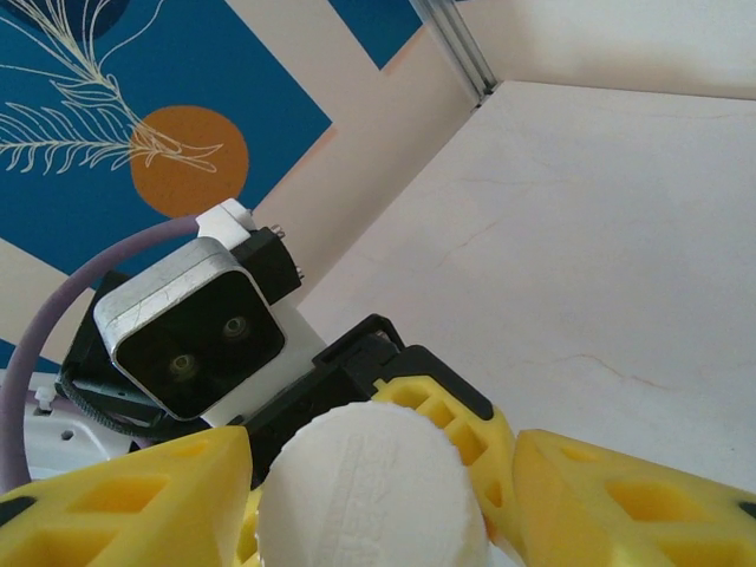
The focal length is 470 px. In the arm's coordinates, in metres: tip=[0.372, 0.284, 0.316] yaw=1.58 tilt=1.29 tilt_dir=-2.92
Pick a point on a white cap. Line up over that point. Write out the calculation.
White cap: pixel (369, 489)
Spot straight below the gripper: (382, 449)
Offset right in the image ≈ 0.002 m
Offset up in the image ≈ -0.010 m
Image right, in the arm's axes = (cos(yaw), sin(yaw)) = (cos(1.58), sin(1.58)) = (-0.009, 1.000)
Image up, in the arm's axes = (-sin(yaw), cos(yaw)) = (-1.000, -0.009)
Move = offset right · image right + offset up · image up = 0.002 · (-0.009, 1.000) + (-0.010) · (-1.000, -0.009) = (0.010, 0.002) m
Goal = tip + move = (0.372, 0.284) + (0.010, 0.002) = (0.382, 0.286) m
Distance to move = √(0.010² + 0.002²) = 0.010 m
Lined up to begin with (within 0.02 m)? 0.010 < 0.02, so yes
